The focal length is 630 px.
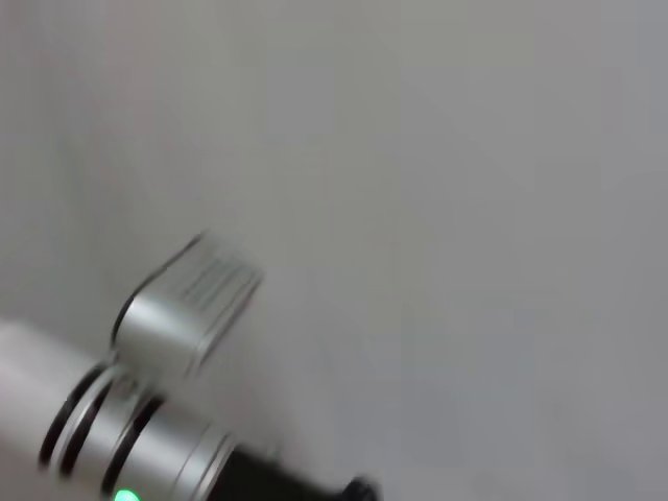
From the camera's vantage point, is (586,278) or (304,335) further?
(304,335)

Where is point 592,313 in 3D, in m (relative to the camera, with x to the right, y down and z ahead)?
(0.156, 0.038, 0.395)

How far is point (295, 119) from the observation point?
57.7 cm

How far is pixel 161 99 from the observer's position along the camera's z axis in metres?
0.802

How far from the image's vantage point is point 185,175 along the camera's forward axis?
841 mm

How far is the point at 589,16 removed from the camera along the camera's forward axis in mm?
335

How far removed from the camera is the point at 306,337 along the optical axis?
763 millimetres

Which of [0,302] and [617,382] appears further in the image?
[0,302]

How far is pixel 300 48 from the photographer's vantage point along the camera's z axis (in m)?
0.522

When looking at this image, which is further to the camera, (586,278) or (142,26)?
(142,26)

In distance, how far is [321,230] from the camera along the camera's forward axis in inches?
24.47

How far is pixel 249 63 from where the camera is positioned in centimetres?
60.4

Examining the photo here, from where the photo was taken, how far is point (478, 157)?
417 mm

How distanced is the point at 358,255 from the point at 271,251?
18.7 cm

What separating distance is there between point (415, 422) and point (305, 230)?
22.3 cm

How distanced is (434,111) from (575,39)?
4.31 inches

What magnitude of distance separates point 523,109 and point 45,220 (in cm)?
102.5

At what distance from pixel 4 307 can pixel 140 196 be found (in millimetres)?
477

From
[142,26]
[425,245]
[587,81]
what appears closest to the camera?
[587,81]

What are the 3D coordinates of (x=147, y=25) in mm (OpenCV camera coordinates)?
(-225, -264, 744)

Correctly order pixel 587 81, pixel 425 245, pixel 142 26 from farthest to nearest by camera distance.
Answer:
pixel 142 26 > pixel 425 245 > pixel 587 81

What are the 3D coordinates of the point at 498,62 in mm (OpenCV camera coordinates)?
(93, -112, 375)

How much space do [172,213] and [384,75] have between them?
0.540 metres
